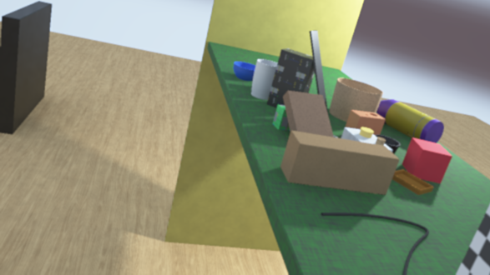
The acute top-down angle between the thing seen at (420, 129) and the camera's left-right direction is 59°.
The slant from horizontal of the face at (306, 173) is 90°.
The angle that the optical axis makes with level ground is 21°.
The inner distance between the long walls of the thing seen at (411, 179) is 4.5 cm.
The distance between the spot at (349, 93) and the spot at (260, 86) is 22.6 cm.
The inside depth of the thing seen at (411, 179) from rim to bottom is 0.8 cm.
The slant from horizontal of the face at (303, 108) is 37°.
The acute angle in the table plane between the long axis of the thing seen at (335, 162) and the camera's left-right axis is 9°.
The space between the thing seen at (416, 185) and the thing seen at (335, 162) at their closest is 5.0 cm.
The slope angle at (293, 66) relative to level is 90°.
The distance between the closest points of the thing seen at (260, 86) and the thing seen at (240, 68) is 8.2 cm.
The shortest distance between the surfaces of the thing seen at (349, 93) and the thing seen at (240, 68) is 22.5 cm.
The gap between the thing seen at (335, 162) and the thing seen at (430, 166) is 11.2 cm.
